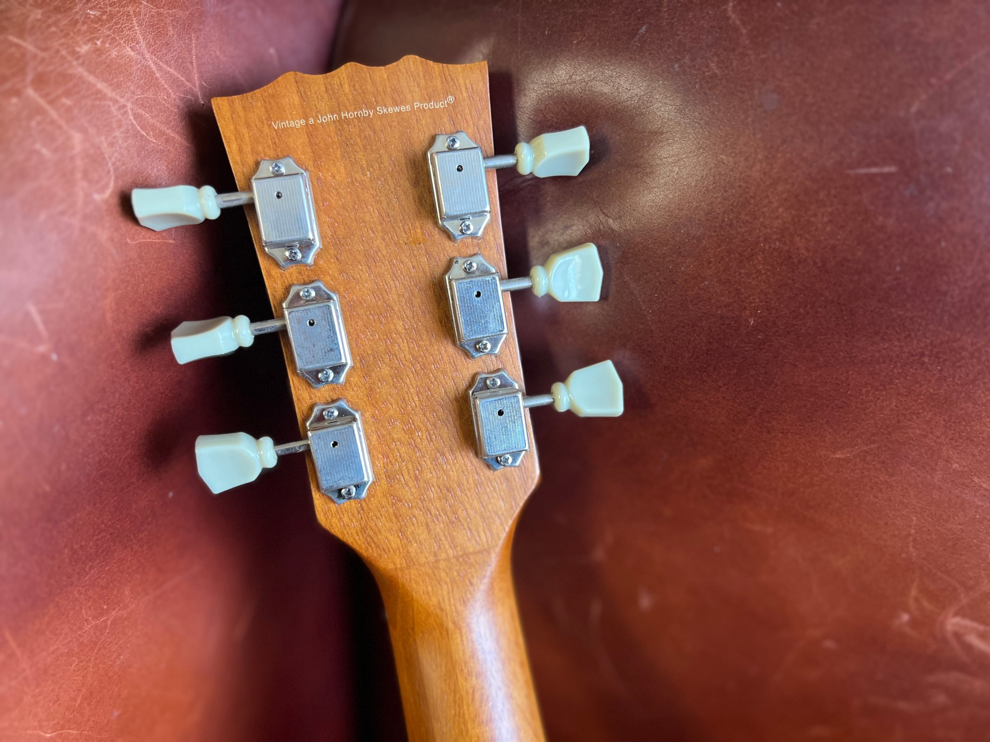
Given the back of headstock located at (388, 295) and the spot at pixel (766, 556), return the one farther from the camera. Farther: the spot at pixel (766, 556)
If I'm looking through this camera, how far away is the guitar headstock located at (390, 302) (m)? The depth is 0.328m.
Not the pixel distance, the real one: how far is the tuning peg located at (269, 207) from the guitar headstock located at (390, 302) (m)? I get 0.051m.
Depth-wise, which is further back, the chrome tuner plate located at (285, 212) or the spot at pixel (696, 515)? The spot at pixel (696, 515), it's more distant.
distance the chrome tuner plate located at (285, 212) and the back of headstock located at (388, 295)
Use m. Close to 0.044m.
What is the distance between the spot at pixel (696, 515) and the spot at pixel (566, 229), measured point to point (m)? About 0.128m, straight-line.
Nearer to camera: the spot at pixel (566, 229), or the spot at pixel (17, 217)? The spot at pixel (17, 217) is closer.
